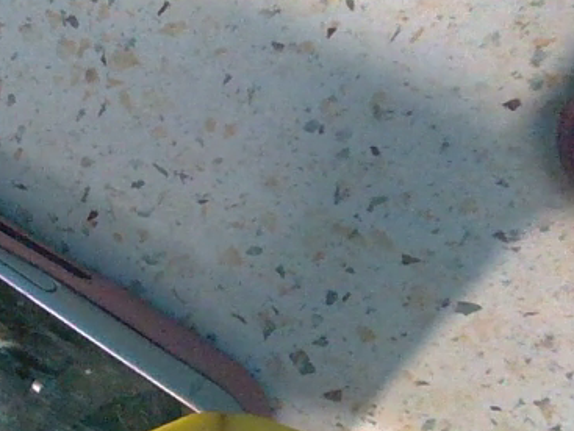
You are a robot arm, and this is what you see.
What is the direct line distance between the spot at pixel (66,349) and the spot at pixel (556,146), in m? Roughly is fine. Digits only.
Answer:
0.08
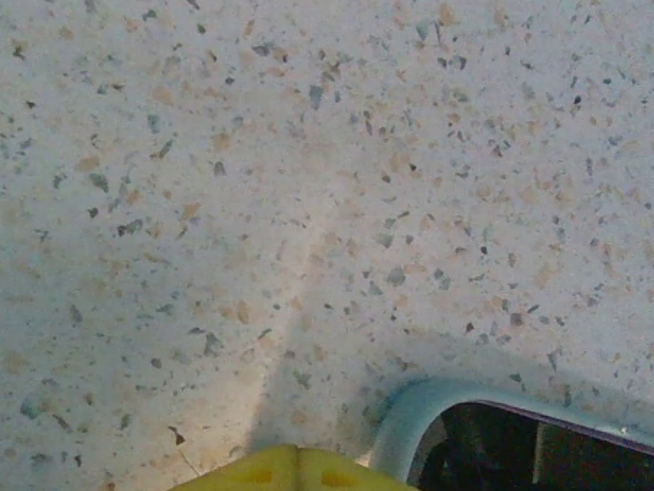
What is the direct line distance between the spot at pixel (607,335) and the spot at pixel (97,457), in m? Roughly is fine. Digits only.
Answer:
0.11
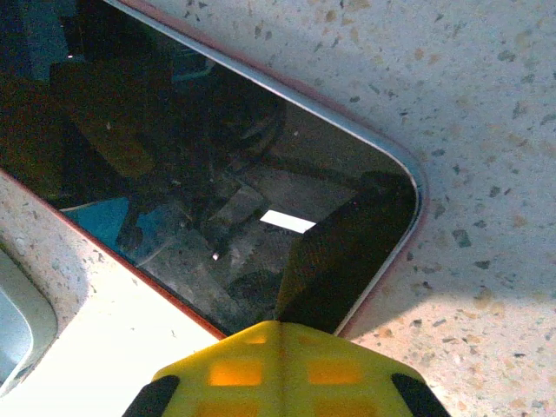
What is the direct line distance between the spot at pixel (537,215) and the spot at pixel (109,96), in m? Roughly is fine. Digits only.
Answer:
0.12
